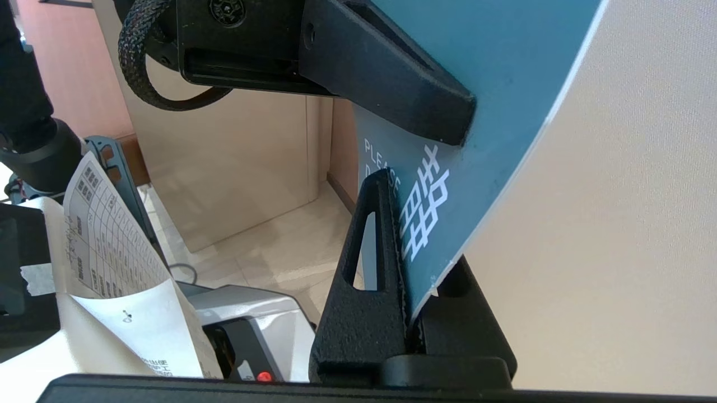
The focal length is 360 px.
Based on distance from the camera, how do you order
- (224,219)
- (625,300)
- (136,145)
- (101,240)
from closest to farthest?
(101,240), (625,300), (136,145), (224,219)

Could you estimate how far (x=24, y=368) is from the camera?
0.137 m

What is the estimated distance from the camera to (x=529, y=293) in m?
0.480

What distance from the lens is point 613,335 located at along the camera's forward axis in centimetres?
39.5

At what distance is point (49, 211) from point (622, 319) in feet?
1.607

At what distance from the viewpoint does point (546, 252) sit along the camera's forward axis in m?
0.424

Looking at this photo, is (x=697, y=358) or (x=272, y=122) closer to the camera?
(x=697, y=358)

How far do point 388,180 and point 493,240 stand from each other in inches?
16.56

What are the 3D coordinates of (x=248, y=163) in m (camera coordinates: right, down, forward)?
(-0.272, -0.096, 0.891)

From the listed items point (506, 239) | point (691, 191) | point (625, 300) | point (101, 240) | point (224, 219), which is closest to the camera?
point (101, 240)

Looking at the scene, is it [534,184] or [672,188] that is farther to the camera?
[534,184]

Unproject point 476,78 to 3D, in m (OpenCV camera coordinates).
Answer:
(0.024, -0.025, 0.074)

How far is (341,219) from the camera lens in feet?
3.493

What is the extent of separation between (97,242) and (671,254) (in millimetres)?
434

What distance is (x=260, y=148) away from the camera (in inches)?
34.63

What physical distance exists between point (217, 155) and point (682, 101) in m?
0.793

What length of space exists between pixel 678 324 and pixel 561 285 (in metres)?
0.113

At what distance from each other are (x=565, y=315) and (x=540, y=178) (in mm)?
186

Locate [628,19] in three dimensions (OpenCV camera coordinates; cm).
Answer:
(19.4, -13.2, 26.0)

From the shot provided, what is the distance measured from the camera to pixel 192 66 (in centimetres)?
12.6

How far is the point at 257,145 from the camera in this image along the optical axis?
34.25 inches

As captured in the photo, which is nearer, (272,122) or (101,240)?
(101,240)

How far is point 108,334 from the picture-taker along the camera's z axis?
0.173 meters
